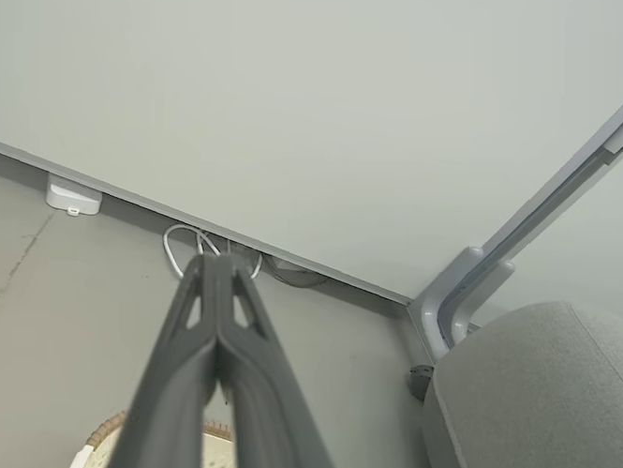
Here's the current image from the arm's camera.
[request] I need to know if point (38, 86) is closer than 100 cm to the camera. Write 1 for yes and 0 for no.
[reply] 1
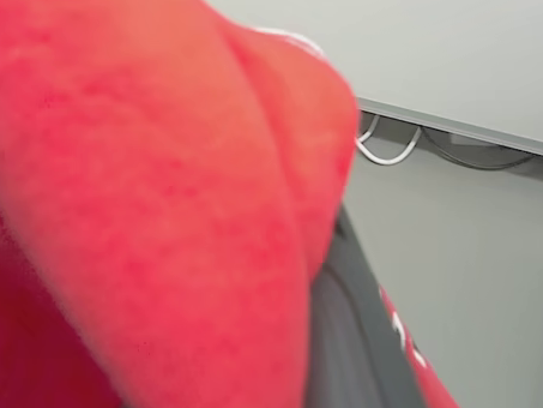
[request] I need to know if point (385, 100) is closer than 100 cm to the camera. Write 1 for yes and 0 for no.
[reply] 1
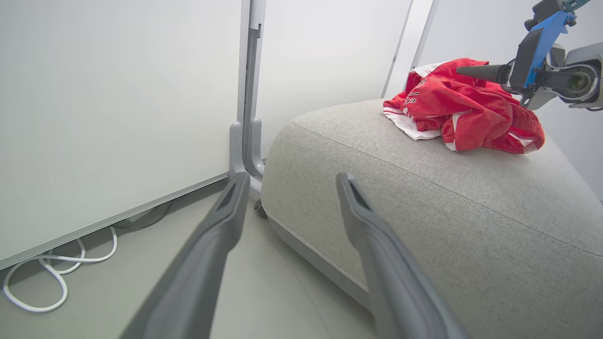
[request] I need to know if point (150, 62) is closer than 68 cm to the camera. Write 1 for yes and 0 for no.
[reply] 1
